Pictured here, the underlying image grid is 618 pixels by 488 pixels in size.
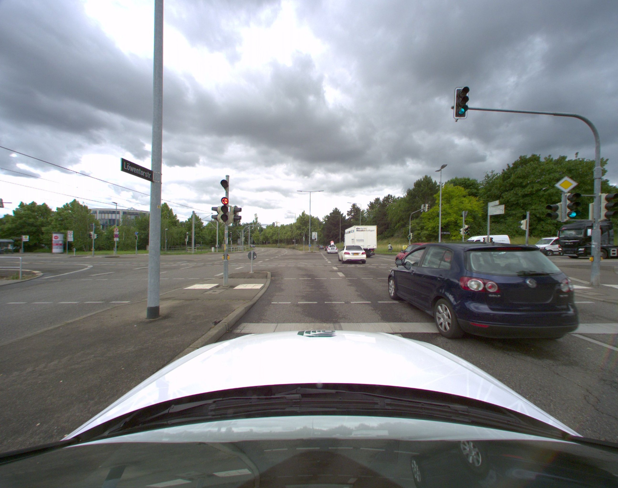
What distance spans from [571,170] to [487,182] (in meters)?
13.0

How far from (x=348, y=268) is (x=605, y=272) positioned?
485 inches

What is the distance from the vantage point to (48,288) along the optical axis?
840cm

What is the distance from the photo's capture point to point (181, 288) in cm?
778

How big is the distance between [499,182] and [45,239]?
4008 inches

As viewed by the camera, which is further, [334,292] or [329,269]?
[329,269]

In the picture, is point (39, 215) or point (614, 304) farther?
point (39, 215)

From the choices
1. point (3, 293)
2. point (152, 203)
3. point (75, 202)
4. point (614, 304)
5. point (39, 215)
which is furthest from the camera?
point (39, 215)

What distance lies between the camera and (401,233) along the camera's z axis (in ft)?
206

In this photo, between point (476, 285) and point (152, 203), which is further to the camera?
point (152, 203)

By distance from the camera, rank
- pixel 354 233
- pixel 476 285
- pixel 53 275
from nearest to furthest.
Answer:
1. pixel 476 285
2. pixel 53 275
3. pixel 354 233

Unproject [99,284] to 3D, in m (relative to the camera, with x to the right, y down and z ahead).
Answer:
(-8.56, 1.64, 9.25)

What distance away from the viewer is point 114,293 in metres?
7.23

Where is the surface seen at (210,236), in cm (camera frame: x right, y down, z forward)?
(-3447, -213, 7730)

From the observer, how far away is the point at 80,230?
4529 centimetres

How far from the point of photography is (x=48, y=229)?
5076 centimetres

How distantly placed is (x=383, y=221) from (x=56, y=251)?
74.1 meters

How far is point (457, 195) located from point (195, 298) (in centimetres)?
5309

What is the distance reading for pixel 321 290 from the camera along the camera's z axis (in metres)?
7.66

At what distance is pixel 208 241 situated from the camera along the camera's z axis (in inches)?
3039

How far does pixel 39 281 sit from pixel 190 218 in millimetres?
65113

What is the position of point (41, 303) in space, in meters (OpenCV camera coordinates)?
(-7.23, 1.60, 6.16)

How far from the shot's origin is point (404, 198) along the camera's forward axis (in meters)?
65.8
